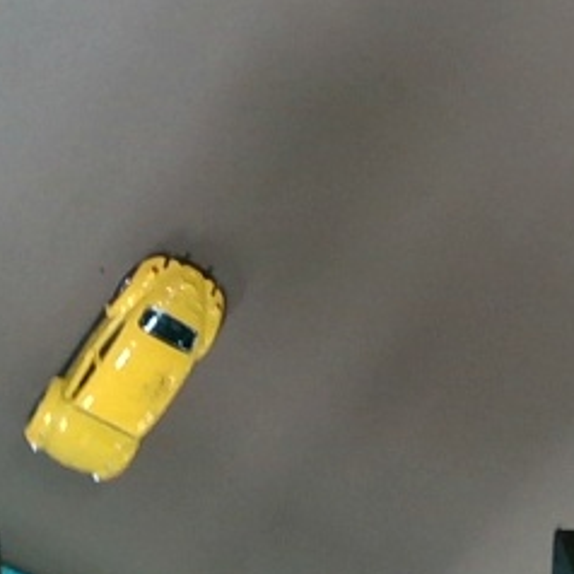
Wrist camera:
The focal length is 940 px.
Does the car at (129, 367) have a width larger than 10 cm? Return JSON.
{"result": false}
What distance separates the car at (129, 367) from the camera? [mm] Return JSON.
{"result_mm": 388}
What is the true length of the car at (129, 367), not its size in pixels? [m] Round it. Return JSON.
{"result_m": 0.11}
